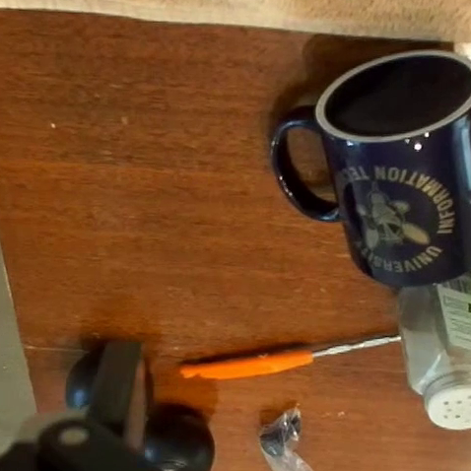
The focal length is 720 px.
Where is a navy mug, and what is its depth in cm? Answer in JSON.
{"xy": [417, 190], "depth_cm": 34.6}
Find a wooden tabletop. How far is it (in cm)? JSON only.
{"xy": [162, 199], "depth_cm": 46.0}
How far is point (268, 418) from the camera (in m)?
0.613
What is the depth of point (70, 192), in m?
0.461
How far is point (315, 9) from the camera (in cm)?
36.1
